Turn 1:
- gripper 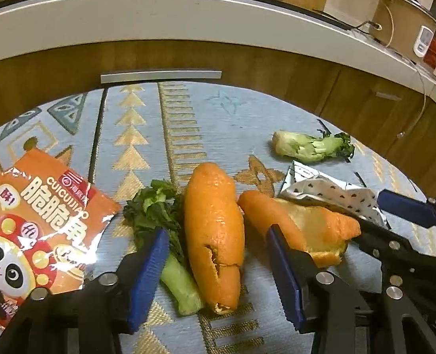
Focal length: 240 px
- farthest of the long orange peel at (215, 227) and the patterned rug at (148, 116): The patterned rug.
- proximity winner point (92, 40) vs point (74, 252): Point (74, 252).
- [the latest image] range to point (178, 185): 6.6 inches.
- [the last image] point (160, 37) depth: 8.5 inches.
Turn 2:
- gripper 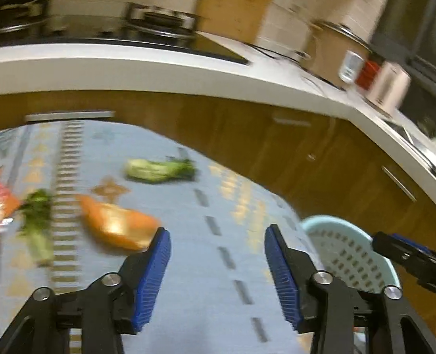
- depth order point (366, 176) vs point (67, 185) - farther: Point (366, 176).
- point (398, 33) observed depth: 35.3 inches.
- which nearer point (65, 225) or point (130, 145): Point (65, 225).
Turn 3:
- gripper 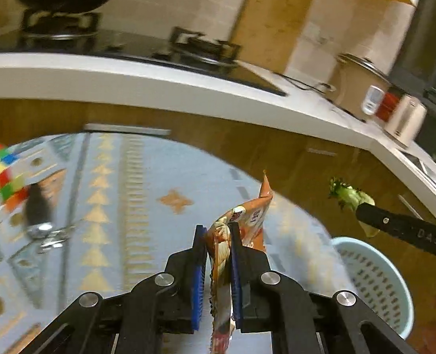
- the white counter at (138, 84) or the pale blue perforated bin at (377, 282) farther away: The pale blue perforated bin.
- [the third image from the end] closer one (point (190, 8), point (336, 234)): Point (336, 234).
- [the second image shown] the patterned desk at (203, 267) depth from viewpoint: 8.7 inches.
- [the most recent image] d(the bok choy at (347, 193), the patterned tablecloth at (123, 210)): 9.7 inches.
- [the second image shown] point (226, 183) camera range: 12.6 inches.
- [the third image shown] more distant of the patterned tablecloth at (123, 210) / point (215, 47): Point (215, 47).
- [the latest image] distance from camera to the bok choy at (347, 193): 9.1 inches.
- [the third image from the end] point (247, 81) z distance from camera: 12.2 inches.
